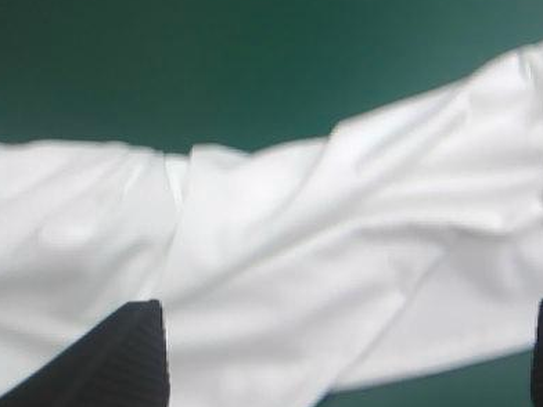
How much more must the gripper move forward for its fingers to be level with the T-shirt at (x=423, y=216)? [centimetres] -> 20.7 cm
Before grasping the T-shirt at (x=423, y=216), does the gripper need to go left? Answer yes or no. -> no
